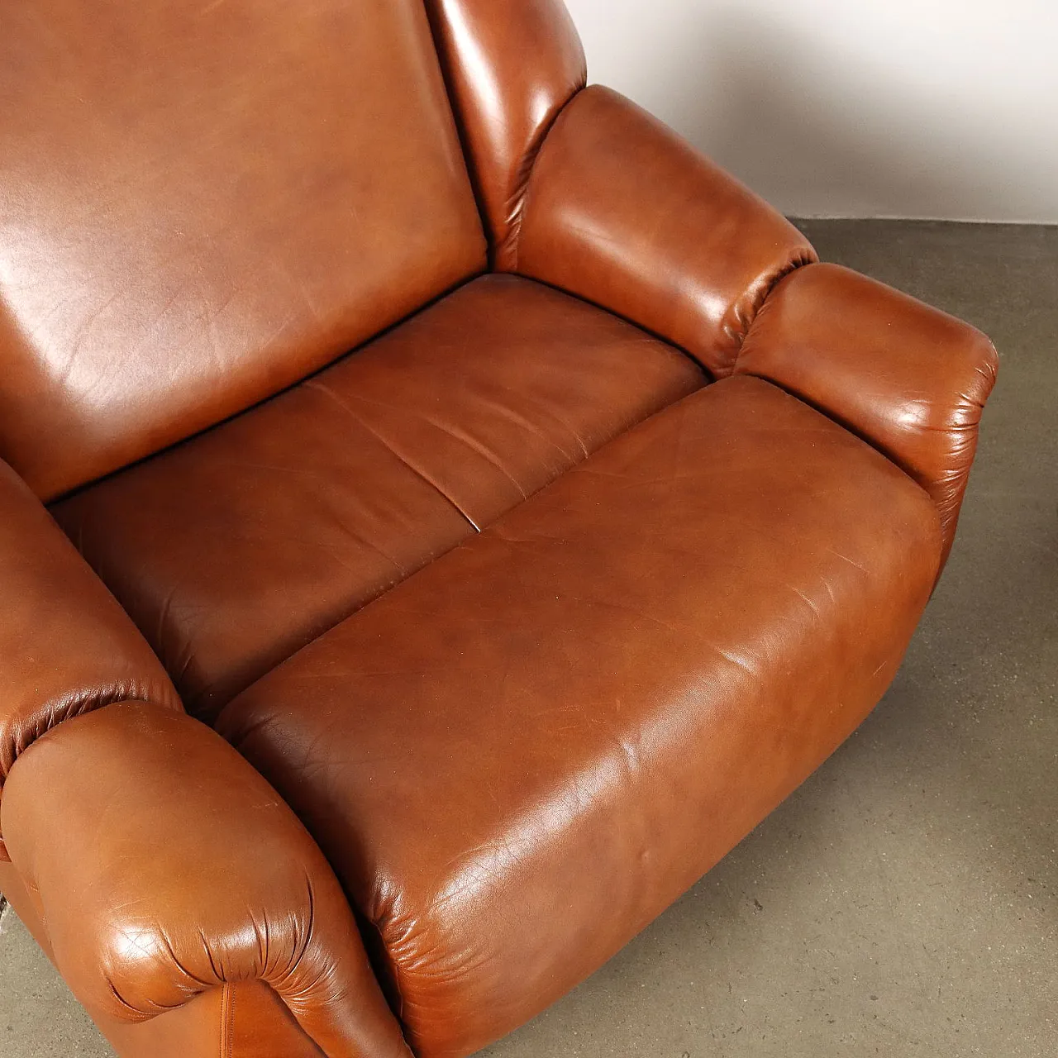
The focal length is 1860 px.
The armchair seat cushion at x=359, y=476 has a depth from the camera of 155cm.
The rolled armrest at x=879, y=373 lies at roughly 152cm from the camera.
